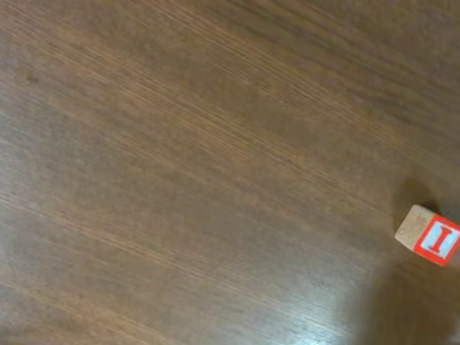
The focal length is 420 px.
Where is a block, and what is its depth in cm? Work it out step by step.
Location: (430, 234)
Edge pixels: (403, 221), (456, 249)
Span in pixels = √((456 − 403)² + (249 − 221)²) = 60 px
Real span ≈ 4.1 cm
Distance = focal length × real span / span in pixels = 420 × 4.1 / 60 = 28.7 cm
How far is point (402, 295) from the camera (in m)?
0.340
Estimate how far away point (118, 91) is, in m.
0.272
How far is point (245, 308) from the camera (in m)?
0.330
